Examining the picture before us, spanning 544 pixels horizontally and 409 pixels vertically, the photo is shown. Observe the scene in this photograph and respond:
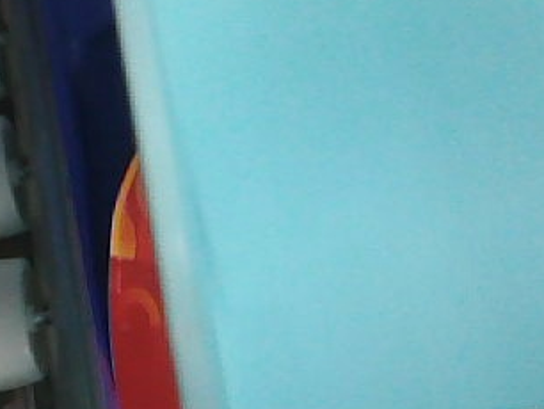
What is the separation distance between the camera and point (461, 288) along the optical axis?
0.23 meters

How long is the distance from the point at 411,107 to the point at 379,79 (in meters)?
0.01

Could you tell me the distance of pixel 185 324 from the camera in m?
0.14

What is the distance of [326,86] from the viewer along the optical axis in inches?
9.04

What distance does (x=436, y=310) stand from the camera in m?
0.23

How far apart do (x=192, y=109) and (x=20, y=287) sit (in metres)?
0.07

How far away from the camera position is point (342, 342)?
0.23 m

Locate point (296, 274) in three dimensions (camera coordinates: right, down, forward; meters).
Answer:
(0.006, 0.018, 0.227)

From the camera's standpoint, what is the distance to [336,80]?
0.23m

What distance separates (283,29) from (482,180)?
6.4 centimetres

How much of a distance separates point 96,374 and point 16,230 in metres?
0.04

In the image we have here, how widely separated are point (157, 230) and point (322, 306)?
9.4 centimetres

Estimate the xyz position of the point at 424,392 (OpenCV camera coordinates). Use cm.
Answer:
(3.7, 4.6, 22.3)

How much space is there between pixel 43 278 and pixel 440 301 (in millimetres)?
99

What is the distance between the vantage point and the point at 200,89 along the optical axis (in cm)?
23.6

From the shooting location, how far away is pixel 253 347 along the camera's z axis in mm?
228

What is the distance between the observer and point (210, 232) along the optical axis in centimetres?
23.4

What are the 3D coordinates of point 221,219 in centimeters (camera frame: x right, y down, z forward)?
(-1.3, 0.4, 23.3)
